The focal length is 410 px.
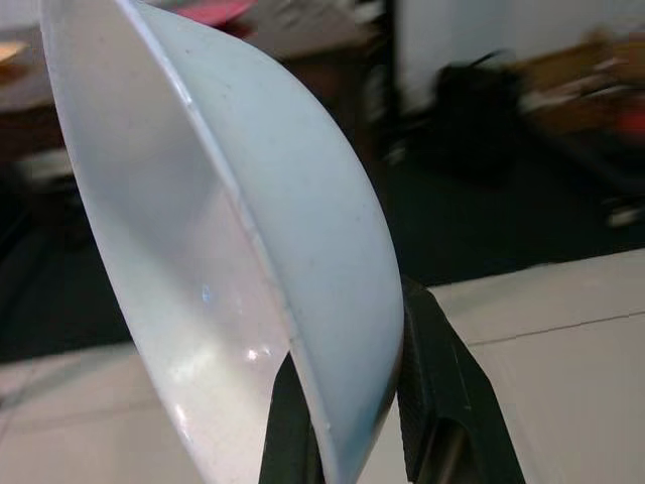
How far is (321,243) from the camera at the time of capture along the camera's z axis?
2.42 inches

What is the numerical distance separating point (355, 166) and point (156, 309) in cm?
14.0

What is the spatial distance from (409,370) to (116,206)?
0.466 feet

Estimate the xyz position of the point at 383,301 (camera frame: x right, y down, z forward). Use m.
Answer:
(0.010, 0.011, 0.070)

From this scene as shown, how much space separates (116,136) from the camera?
0.148m

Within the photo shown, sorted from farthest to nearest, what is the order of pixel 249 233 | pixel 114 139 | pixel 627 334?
pixel 627 334, pixel 114 139, pixel 249 233

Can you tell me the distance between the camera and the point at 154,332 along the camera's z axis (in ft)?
0.596

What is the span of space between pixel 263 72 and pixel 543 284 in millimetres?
976

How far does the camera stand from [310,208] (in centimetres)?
6.2

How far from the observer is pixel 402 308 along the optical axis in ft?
0.252

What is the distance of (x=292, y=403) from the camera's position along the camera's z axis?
65 millimetres

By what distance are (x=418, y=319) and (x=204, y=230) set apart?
0.123 m

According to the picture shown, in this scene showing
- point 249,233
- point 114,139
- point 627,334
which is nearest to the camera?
point 249,233

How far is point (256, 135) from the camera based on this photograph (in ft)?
0.201

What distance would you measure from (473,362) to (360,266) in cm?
2.6

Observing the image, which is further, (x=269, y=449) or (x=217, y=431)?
(x=217, y=431)

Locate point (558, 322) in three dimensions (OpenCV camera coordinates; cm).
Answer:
(48.4, 17.4, 83.4)

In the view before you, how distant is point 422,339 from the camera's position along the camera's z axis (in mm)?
72

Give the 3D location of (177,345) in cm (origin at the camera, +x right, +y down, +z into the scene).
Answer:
(-6.4, 4.8, 18.1)

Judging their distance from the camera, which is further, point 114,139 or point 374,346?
point 114,139

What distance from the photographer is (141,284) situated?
0.180 m

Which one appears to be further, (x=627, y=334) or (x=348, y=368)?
(x=627, y=334)

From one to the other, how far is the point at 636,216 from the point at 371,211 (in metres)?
1.212
